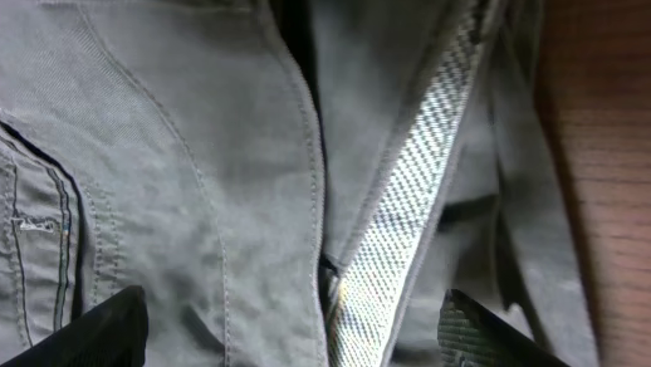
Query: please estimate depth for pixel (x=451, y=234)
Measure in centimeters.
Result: ~11.0 cm.
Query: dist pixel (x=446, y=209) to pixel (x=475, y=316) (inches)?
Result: ~1.2 in.
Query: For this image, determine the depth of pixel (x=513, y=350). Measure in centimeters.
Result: ~7.0 cm.
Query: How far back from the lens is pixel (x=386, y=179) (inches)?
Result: ~4.0 in.
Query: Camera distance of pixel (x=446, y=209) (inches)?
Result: ~4.2 in.
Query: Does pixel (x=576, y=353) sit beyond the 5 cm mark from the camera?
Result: Yes.
